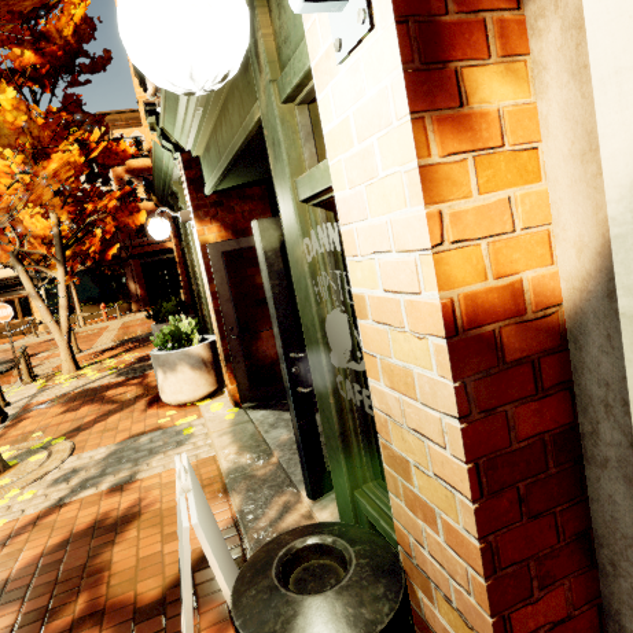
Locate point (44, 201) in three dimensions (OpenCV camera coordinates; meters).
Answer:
(-3.21, -1.36, 4.91)

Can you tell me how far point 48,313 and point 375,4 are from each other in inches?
449

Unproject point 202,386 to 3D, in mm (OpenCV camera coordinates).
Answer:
(-1701, 1024, 6474)

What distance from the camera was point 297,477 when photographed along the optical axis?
3.91 m

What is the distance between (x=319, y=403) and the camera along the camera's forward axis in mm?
2712

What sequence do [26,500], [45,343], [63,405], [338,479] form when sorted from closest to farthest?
[338,479], [26,500], [63,405], [45,343]

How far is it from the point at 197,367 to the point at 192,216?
7.24ft

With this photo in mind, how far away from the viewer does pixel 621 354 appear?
113 cm

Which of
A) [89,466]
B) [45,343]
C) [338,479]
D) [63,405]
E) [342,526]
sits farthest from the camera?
[45,343]

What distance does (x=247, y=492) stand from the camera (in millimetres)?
3931

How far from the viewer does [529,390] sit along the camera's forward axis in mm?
1225

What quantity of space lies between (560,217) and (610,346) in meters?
0.35

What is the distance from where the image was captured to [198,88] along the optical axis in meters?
1.01

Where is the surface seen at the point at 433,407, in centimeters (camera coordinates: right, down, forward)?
(32, 25, 125)

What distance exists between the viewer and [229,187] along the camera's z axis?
17.9 feet

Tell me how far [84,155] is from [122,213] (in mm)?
1543

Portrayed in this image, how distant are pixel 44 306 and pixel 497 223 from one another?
11.5 meters

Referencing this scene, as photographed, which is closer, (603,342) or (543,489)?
(603,342)

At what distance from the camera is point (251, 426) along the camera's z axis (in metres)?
5.37

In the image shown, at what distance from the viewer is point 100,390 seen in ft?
27.8

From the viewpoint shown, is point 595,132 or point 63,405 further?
point 63,405

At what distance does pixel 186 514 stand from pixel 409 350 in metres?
1.27
